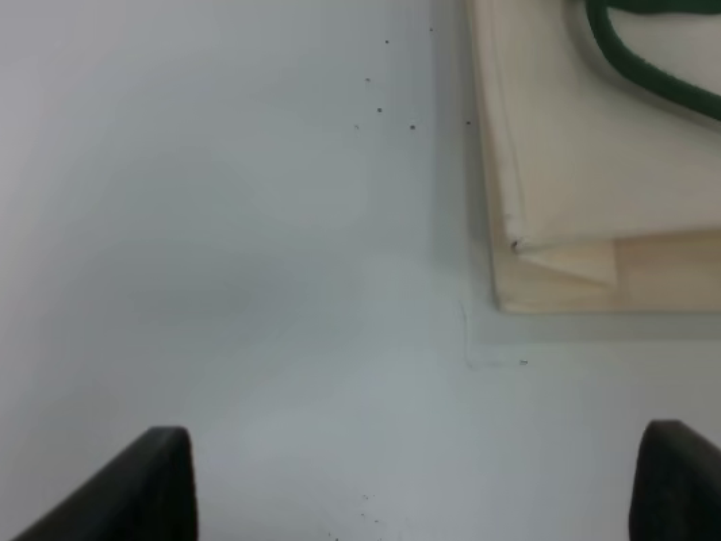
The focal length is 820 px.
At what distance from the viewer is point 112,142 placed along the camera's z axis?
429 mm

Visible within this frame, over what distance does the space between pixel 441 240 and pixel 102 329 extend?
0.161 metres

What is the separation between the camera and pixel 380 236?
39.6 centimetres

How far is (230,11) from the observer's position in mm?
481

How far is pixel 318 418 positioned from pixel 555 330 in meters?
0.114

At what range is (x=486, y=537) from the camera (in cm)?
31.9

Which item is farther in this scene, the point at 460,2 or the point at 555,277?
the point at 460,2

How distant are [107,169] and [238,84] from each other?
0.277 feet

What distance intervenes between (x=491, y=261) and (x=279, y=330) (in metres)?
0.105

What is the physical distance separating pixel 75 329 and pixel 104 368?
0.99 inches

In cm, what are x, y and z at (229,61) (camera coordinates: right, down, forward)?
(-7.2, -11.5, 45.9)

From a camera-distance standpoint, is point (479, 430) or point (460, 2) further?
point (460, 2)

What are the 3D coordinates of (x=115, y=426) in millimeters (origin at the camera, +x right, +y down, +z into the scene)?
(-101, 65, 346)

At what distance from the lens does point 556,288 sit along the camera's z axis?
37.3cm

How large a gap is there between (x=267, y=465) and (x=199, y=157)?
0.552ft

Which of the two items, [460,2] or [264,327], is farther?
[460,2]

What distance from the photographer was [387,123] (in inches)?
17.11

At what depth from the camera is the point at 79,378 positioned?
1.175ft

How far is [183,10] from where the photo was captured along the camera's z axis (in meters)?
0.481

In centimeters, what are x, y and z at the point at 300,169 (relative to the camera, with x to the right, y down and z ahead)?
(-3.0, -5.1, 41.9)

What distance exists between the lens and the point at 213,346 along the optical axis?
365 mm
